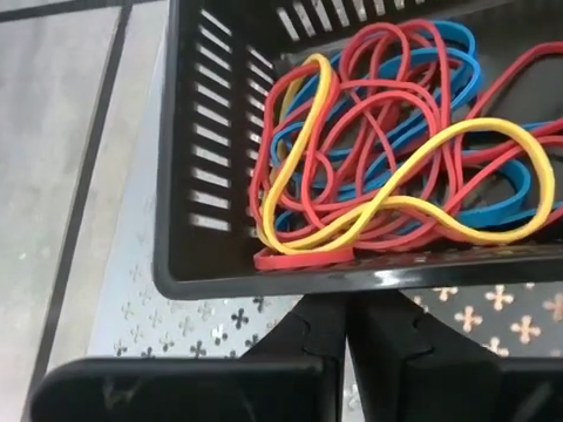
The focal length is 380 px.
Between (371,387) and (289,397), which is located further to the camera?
(371,387)

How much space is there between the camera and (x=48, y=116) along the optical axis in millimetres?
1926

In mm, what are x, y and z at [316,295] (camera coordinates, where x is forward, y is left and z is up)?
(81, -8, -18)

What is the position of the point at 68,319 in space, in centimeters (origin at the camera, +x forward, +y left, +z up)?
(163.7, 87.9, -45.1)

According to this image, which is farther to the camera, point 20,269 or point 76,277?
point 20,269

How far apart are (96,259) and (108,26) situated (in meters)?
1.103

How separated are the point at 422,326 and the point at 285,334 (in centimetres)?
2.5

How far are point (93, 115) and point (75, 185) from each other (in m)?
0.328

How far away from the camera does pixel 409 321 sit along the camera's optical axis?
0.225ft

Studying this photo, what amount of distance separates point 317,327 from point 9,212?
2.264m

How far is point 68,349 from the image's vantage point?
1607mm

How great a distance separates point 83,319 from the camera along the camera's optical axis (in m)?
1.602

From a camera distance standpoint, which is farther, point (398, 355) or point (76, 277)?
point (76, 277)

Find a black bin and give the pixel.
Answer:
[199,152]

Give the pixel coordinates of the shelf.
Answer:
(522, 322)

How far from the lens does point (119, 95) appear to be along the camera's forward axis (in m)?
1.738

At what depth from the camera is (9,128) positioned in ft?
6.712

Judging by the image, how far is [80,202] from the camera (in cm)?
172.4

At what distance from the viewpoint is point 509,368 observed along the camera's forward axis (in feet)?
0.109
